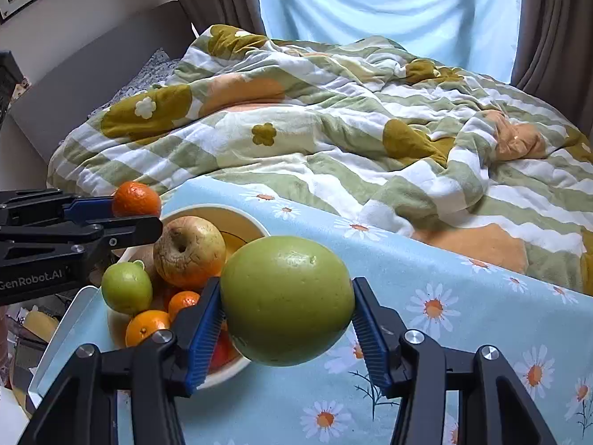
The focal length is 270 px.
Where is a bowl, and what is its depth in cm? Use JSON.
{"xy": [236, 225], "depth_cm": 28.9}
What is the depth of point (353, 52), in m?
0.905
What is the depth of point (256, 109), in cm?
71.0
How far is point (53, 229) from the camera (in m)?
0.100
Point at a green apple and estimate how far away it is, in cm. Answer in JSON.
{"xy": [286, 289], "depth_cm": 9.4}
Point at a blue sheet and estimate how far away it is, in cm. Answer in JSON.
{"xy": [456, 18], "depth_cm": 80.6}
